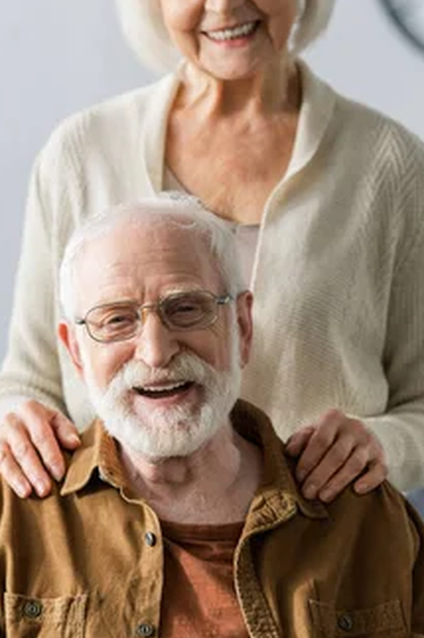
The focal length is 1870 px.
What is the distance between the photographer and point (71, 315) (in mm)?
2133

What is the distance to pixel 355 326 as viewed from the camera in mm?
2328

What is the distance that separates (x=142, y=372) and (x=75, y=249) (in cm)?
17

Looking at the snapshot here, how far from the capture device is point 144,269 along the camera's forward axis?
82.1 inches

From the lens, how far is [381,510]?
85.1 inches

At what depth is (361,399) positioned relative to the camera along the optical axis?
2.33m

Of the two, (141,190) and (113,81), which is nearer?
(141,190)

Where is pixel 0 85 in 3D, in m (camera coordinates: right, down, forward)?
(-0.47, -0.52, 4.19)

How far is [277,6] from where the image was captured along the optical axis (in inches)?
90.6

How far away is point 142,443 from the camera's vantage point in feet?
6.81

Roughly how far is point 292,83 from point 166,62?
171 millimetres

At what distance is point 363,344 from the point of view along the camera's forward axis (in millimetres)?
2342

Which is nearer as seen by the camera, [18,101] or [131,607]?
[131,607]

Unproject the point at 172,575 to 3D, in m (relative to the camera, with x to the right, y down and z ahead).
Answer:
(-0.04, 0.29, 2.09)

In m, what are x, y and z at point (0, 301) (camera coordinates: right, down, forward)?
(-0.47, -0.04, 4.20)

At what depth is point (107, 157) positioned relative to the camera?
93.4 inches

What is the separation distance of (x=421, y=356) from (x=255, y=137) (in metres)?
0.35

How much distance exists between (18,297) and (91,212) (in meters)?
0.15

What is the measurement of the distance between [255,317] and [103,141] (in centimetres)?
30

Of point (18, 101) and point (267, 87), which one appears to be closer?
point (267, 87)

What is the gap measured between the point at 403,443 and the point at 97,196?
1.61ft
